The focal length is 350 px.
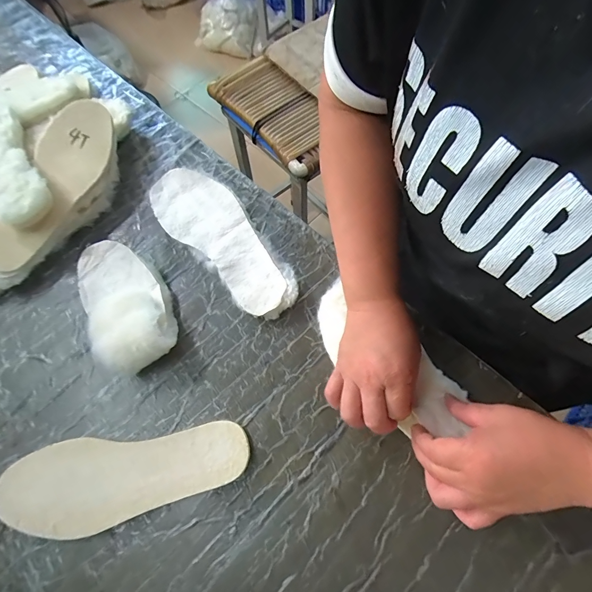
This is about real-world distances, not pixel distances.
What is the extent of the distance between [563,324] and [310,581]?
1.014ft

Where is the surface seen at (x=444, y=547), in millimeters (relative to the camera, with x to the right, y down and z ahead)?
(139, 236, 325)

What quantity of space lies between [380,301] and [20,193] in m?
0.441

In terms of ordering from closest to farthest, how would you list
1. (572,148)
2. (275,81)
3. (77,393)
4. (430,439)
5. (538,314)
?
(572,148) < (538,314) < (430,439) < (77,393) < (275,81)

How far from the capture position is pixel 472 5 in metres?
0.171

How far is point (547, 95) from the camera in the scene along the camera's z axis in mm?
169

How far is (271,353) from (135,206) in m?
0.298

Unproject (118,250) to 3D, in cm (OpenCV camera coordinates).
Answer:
(-23.0, -6.0, 45.0)

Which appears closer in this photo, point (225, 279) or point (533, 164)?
point (533, 164)

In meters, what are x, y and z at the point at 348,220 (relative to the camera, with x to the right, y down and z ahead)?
(0.050, -0.072, 0.331)

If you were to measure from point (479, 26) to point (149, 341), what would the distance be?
367 mm

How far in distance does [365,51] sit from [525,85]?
125 millimetres

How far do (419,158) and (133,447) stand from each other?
1.267 ft

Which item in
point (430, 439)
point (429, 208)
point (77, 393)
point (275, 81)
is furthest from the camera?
point (275, 81)

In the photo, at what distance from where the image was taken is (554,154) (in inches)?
6.80

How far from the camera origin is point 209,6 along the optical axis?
1.748 meters

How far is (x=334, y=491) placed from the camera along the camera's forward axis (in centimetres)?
34.8

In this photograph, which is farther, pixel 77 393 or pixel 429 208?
pixel 77 393

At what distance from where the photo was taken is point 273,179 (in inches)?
50.17

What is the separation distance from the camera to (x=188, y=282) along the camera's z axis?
452 mm

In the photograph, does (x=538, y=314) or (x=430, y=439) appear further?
(x=430, y=439)

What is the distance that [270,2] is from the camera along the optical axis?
173.4 cm

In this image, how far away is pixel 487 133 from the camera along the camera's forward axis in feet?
0.636
